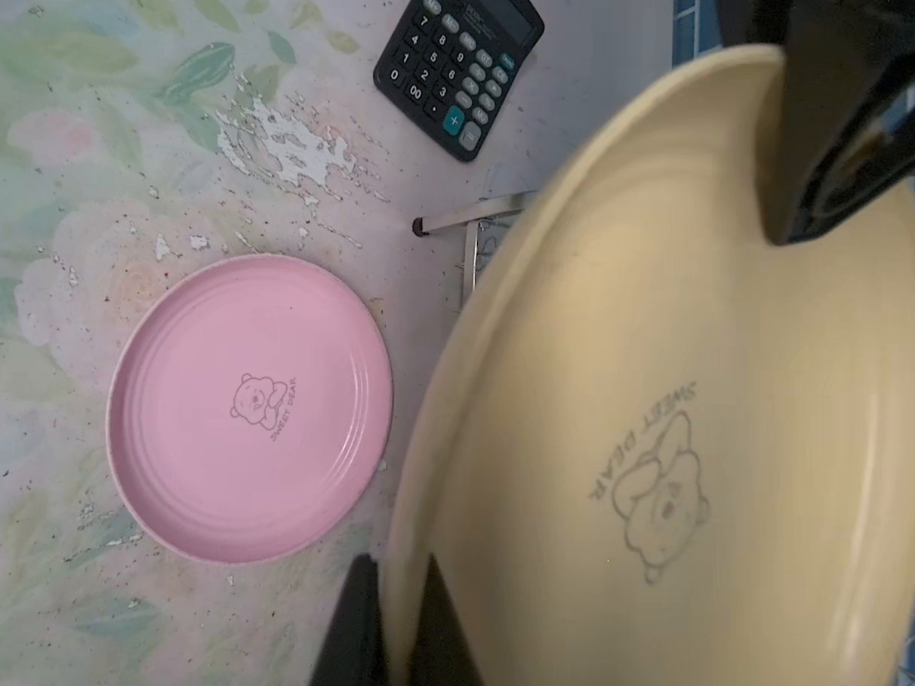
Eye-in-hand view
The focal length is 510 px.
I want to know the distance between the gripper fingertips and the yellow plate near [668, 486].
A: 12.5 centimeters B: 18.3 centimeters C: 8.6 centimeters
C
How far off is the pink plate near [250, 401] from the hand's fingertips?
A: 20.3 centimeters B: 59.4 centimeters C: 29.0 centimeters D: 41.5 centimeters
C
